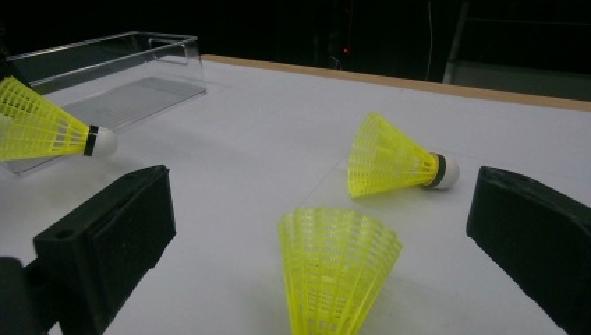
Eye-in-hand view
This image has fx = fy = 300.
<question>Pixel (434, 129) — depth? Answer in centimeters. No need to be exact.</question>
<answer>32 centimetres</answer>
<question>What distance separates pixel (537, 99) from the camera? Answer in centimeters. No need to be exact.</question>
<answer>39 centimetres</answer>
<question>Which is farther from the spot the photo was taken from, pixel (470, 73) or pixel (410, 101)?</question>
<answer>pixel (470, 73)</answer>
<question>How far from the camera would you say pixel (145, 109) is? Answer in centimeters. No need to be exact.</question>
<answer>38 centimetres</answer>
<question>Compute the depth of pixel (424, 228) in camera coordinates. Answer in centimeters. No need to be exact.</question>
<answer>21 centimetres</answer>
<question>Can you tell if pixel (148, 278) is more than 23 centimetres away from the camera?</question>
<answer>nope</answer>
